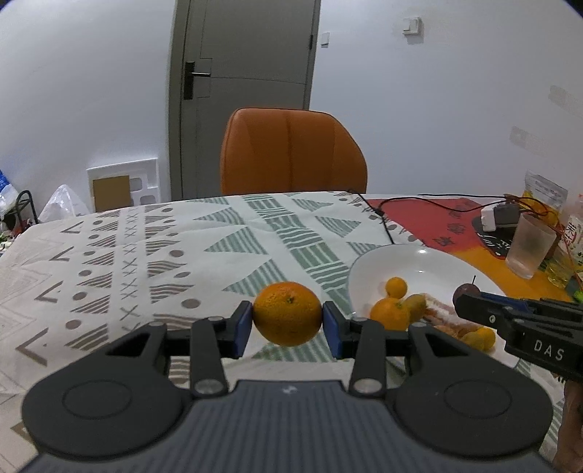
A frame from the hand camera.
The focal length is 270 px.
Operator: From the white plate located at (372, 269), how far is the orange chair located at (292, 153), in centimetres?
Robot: 59.0
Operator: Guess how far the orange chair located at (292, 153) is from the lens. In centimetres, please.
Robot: 78.6
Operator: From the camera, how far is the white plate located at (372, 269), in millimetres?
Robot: 284
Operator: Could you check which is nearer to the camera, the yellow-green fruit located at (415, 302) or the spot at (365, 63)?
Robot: yellow-green fruit located at (415, 302)
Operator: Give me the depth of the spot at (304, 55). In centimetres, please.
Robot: 143.0
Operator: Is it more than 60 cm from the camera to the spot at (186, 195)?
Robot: yep
